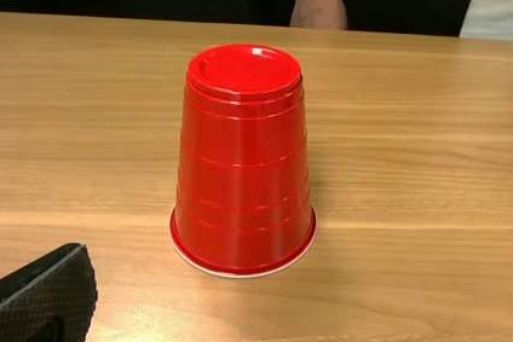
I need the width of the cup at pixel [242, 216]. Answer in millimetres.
roughly 70 millimetres

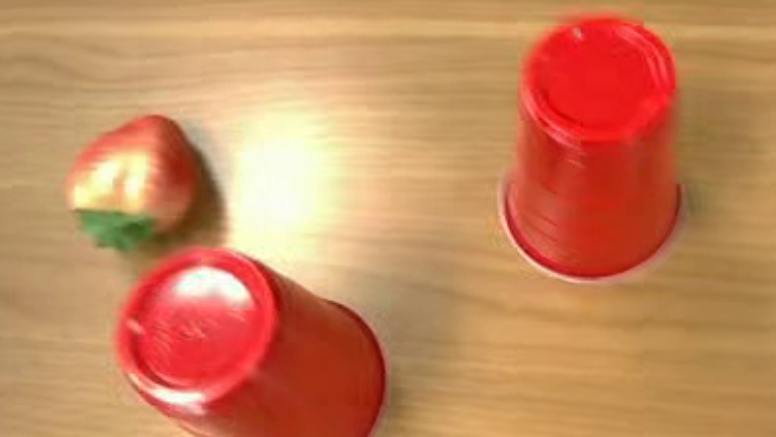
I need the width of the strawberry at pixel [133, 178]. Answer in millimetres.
roughly 65 millimetres

